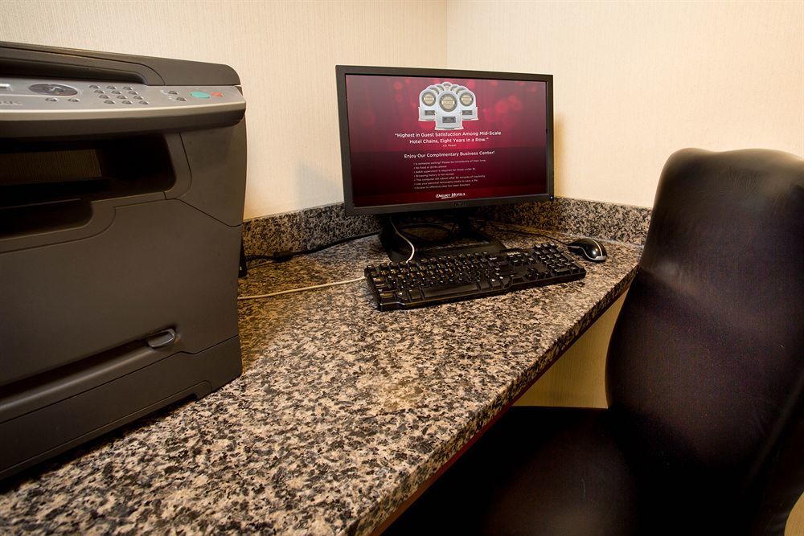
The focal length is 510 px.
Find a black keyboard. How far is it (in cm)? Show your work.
Location: (468, 276)
Opposite edges: (370, 287), (580, 266)
Apparent size = √((580 - 370)² + (287 - 266)²) = 211 px
Real size ≈ 39.5 cm
Depth = focal length × real size / apparent size = 510 × 39.5 / 211 = 95.5 cm
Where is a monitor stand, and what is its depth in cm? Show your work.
Location: (434, 237)
Opposite edges: (379, 235), (503, 245)
Apparent size = √((503 - 379)² + (245 - 235)²) = 124 px
Real size ≈ 29.9 cm
Depth = focal length × real size / apparent size = 510 × 29.9 / 124 = 123.0 cm
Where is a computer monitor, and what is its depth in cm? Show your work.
Location: (442, 144)
Opposite edges: (341, 145), (551, 141)
Apparent size = √((551 - 341)² + (145 - 141)²) = 210 px
Real size ≈ 46.6 cm
Depth = focal length × real size / apparent size = 510 × 46.6 / 210 = 113.2 cm
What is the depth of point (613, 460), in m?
0.87
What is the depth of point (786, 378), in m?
0.59
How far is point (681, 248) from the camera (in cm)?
75.7
